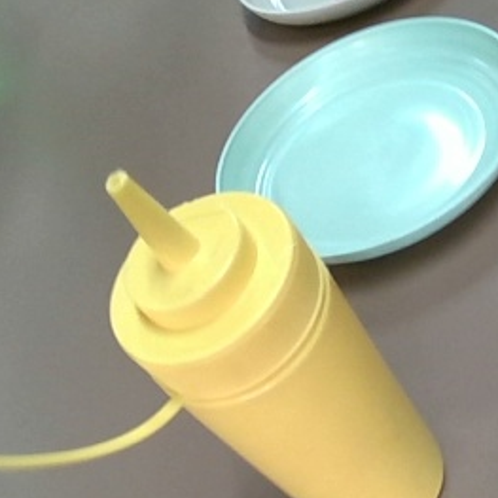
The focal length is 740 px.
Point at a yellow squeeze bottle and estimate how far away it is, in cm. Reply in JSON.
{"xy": [231, 313], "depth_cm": 19.6}
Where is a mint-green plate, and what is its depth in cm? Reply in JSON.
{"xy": [379, 139], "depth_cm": 45.8}
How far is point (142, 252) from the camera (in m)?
0.207
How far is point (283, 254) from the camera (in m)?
0.199
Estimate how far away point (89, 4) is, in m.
0.774
